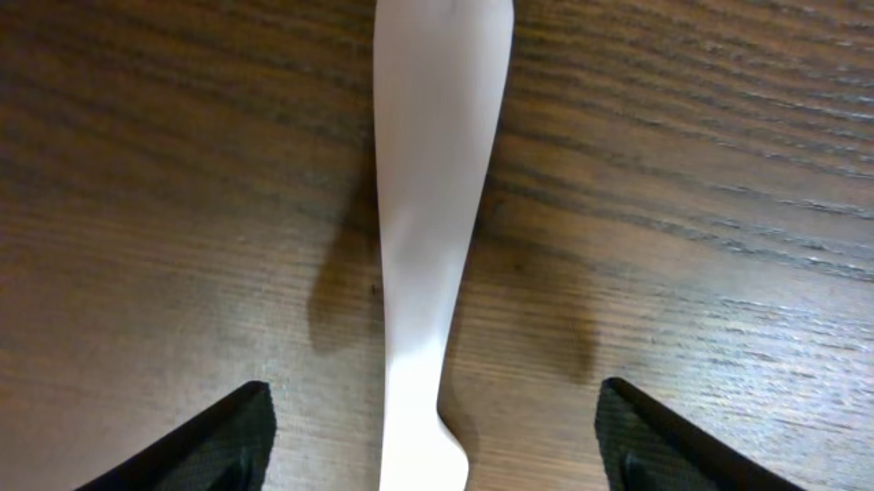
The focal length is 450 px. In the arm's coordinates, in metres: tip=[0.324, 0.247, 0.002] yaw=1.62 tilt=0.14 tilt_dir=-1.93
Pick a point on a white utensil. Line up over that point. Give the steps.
White utensil: pixel (441, 38)
Going straight down, the gripper lands at: (438, 379)
Gap right in the image ≈ 0.000 m
Gap up in the image ≈ 0.072 m
Image right, in the arm's axes = (cos(yaw), sin(yaw)) = (cos(1.62), sin(1.62)) = (-0.049, 0.999)
Image up, in the arm's axes = (-sin(yaw), cos(yaw)) = (-0.999, -0.049)
Move = gap right × image right + gap up × image up = 0.000 × (-0.049, 0.999) + 0.072 × (-0.999, -0.049) = (-0.072, -0.004) m
New position = tip + move = (0.324, 0.247) + (-0.072, -0.004) = (0.252, 0.243) m
Length of the move = √((-0.072)² + (-0.004)²) = 0.072 m
Lined up before the move (within 0.02 m)? 0.072 ≥ 0.02, so no
